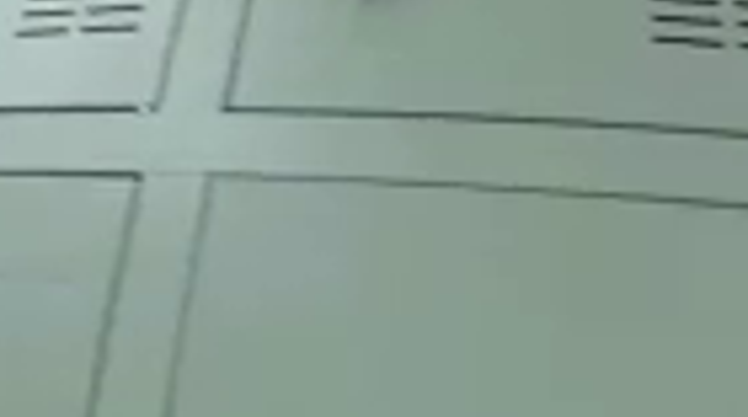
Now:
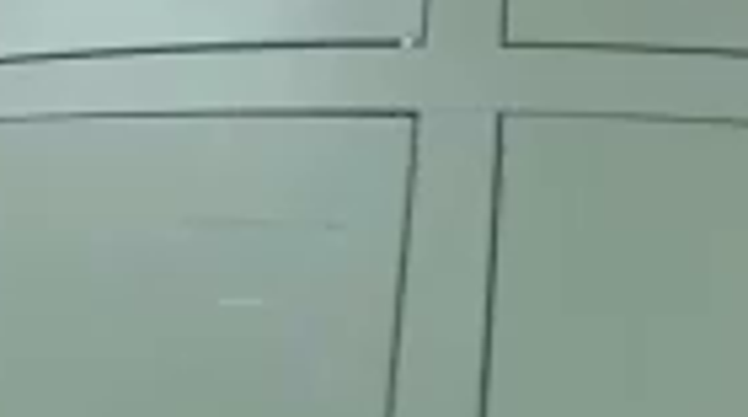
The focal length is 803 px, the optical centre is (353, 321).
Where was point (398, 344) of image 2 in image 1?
[96, 390]
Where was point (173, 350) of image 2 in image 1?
out of view
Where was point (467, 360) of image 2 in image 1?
[153, 407]
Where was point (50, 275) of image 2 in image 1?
out of view
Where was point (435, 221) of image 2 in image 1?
[141, 277]
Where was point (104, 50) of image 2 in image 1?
out of view
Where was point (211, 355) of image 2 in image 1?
out of view
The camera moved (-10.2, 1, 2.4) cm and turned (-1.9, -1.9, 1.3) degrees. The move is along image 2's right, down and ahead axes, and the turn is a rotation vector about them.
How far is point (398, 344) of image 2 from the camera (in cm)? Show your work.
Match in image 1: (96, 390)
Lens distortion: small
Corrected for the turn = (96, 390) rotated by (1.9, 1.9, -1.3) degrees = (127, 368)
Shift in x = 127 - 398 = -271 px
Pixels from centre = 127 - 353 = -226 px
Depth = (focal length * move right - pixels from centre * move ahead) / shift = (803 * (-10.2) - (-226) * 2.4) / (-271) = (-8190.6 - (-542.4)) / (-271) = -7648.2 / (-271) = 28.2 cm
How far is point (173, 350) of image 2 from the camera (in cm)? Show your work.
Match in image 1: out of view, so can't triangulate
Depth ≈ 29.1 cm
